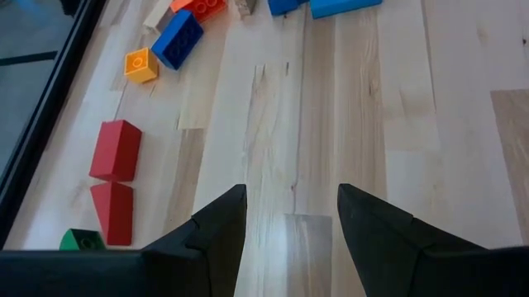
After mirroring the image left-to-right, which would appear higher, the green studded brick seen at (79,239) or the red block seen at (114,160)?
the red block
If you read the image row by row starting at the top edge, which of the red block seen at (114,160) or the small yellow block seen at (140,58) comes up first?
the small yellow block
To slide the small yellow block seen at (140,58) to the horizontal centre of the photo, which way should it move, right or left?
right
